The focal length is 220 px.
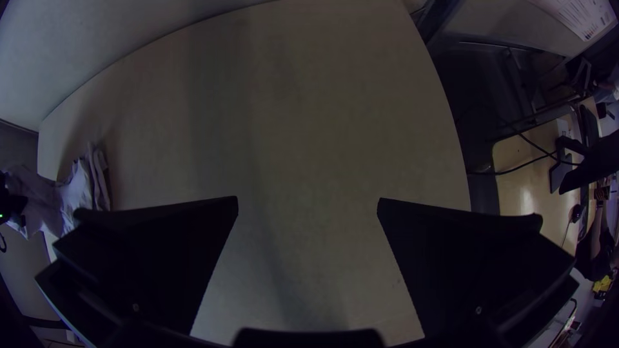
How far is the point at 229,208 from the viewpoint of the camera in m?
0.098

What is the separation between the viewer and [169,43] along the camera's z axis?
33.3 centimetres

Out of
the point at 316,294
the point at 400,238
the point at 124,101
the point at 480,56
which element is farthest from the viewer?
the point at 480,56

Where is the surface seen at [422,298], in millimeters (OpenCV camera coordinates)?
(45, 60, 63)

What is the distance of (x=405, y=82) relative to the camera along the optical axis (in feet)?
1.033

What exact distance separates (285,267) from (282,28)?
371 mm

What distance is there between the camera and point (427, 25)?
0.468 m

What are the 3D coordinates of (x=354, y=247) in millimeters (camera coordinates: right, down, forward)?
(63, 138, 278)

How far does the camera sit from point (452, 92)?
125.2 cm

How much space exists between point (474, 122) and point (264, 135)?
1.529 m

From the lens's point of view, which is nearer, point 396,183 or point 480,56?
point 396,183

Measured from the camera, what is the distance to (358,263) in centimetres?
27.4

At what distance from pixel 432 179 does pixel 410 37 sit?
0.245 metres

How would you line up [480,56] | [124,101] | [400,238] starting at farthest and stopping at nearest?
[480,56]
[124,101]
[400,238]

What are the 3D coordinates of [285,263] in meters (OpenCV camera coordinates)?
(-0.032, 0.160, 0.275)

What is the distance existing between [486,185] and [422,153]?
1284mm

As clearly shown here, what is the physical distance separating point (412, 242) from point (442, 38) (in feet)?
2.250

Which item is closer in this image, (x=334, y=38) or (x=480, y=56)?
(x=334, y=38)

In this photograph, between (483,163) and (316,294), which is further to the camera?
(483,163)

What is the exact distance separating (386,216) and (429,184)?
0.788 feet

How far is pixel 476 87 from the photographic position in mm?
1259

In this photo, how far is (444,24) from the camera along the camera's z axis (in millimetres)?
455

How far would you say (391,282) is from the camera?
0.878 ft
